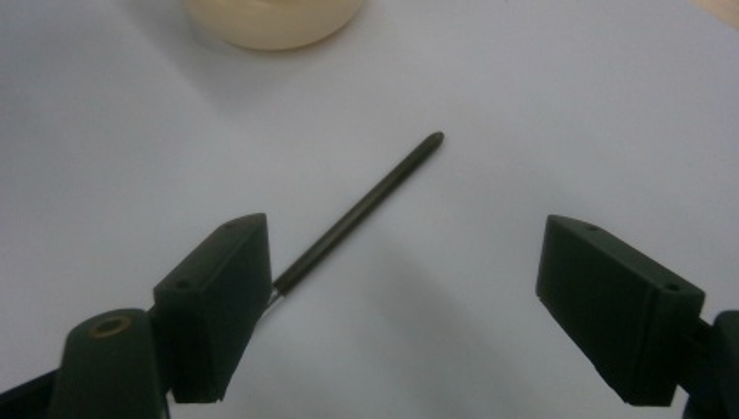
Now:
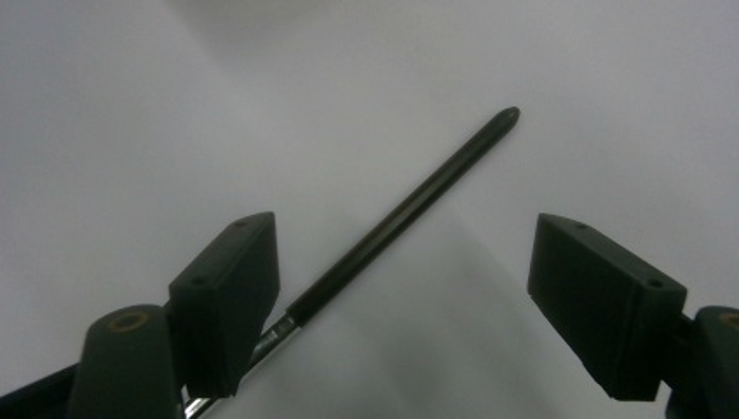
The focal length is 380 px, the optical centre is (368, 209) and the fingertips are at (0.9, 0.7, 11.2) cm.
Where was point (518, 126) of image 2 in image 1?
[445, 145]
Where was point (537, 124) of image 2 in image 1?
[460, 143]
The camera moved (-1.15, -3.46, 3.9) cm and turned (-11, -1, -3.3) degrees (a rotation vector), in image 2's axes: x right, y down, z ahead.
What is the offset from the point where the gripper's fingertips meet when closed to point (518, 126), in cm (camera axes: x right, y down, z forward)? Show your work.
Match in image 1: (445, 145)
Lens distortion: small
Corrected for the turn = (445, 145) rotated by (11, 1, 3.3) degrees = (462, 71)
Shift in x = 462 - 518 = -56 px
Pixels from centre = 462 - 368 = 94 px
Depth = (focal length * move right - pixels from centre * move ahead) / shift = (380 * (-1.15) - 94 * 3.9) / (-56) = (-437 - 366.6) / (-56) = -803.6 / (-56) = 14.3 cm
Right of the camera = (x - centre x) * depth / focal length = (518 - 368) * 14.3 / 380 = 5.6 cm
Down from the camera = (y - centre y) * depth / focal length = (126 - 209) * 14.3 / 380 = -3.1 cm
Offset = (right, down, depth) - fingertips = (5.6, -3.1, 14.3) - (0.9, 0.7, 11.2) = (4.7, -3.8, 3.1) cm
Is that point where the fingertips would close? no
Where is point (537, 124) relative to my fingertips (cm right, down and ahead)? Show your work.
Match in image 1: (460, 143)
Lens distortion: small
Corrected for the turn = (460, 143) rotated by (11, 1, 3.3) degrees = (478, 70)
Shift in x = 478 - 537 = -59 px
Pixels from centre = 478 - 368 = 110 px
Depth = (focal length * move right - pixels from centre * move ahead) / shift = (380 * (-1.15) - 110 * 3.9) / (-59) = (-437 - 429) / (-59) = -866 / (-59) = 14.7 cm
Right of the camera = (x - centre x) * depth / focal length = (537 - 368) * 14.7 / 380 = 6.5 cm
Down from the camera = (y - centre y) * depth / focal length = (124 - 209) * 14.7 / 380 = -3.3 cm
Offset = (right, down, depth) - fingertips = (6.5, -3.3, 14.7) - (0.9, 0.7, 11.2) = (5.6, -4.0, 3.5) cm
Is that point where the fingertips would close? no
